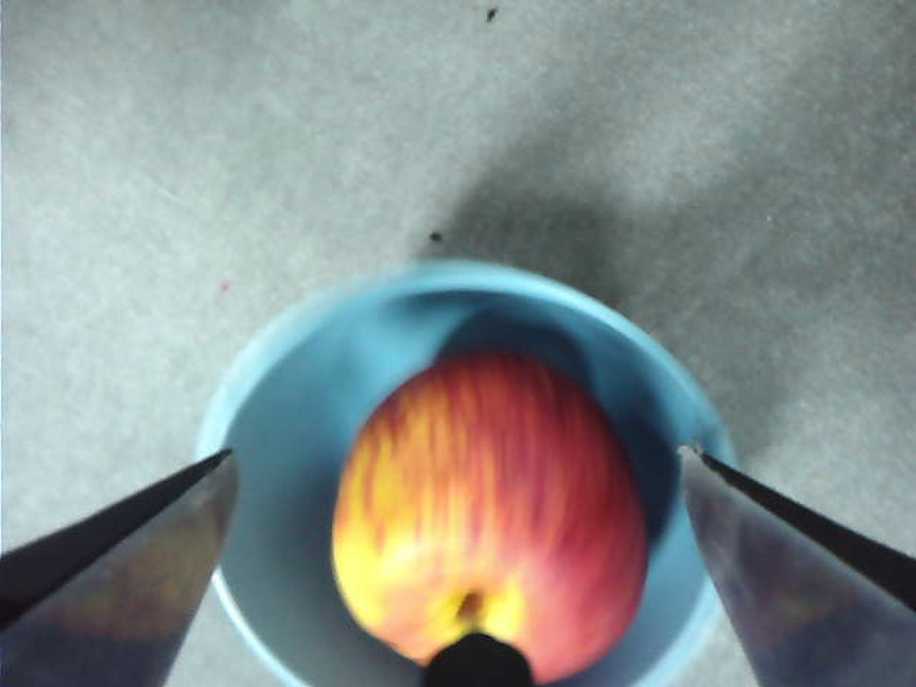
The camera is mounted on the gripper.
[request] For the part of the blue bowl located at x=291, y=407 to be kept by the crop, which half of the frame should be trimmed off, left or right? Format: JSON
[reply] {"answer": "right"}
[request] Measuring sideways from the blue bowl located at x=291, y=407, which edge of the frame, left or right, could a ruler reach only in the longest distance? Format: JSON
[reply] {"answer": "right"}
